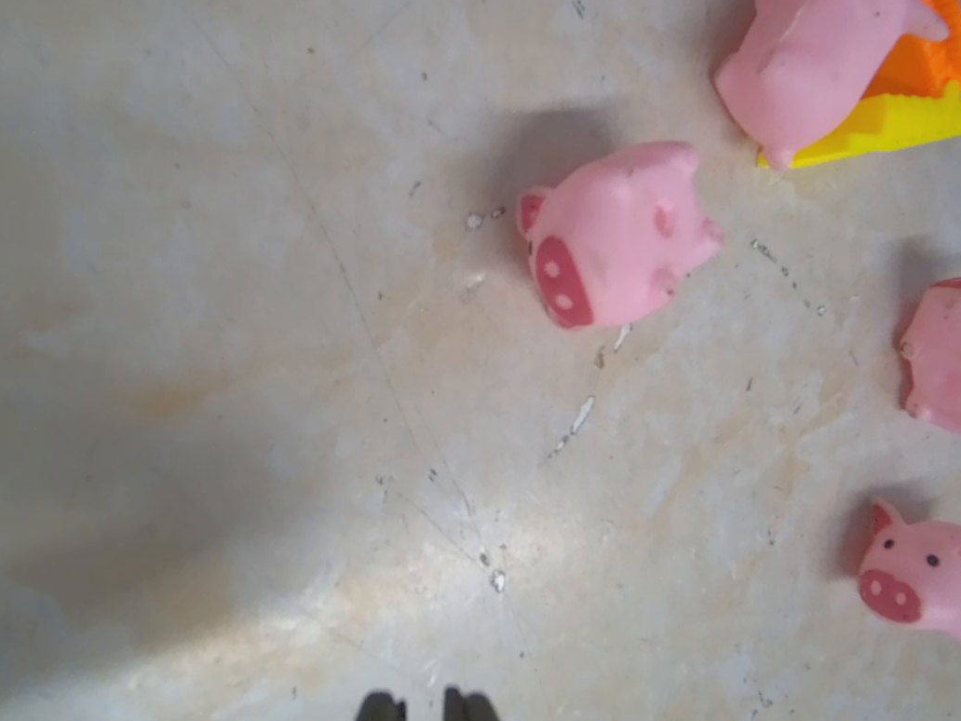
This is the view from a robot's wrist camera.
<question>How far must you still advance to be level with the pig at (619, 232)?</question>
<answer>~2.0 inches</answer>
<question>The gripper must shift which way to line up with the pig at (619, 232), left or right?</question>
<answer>right</answer>
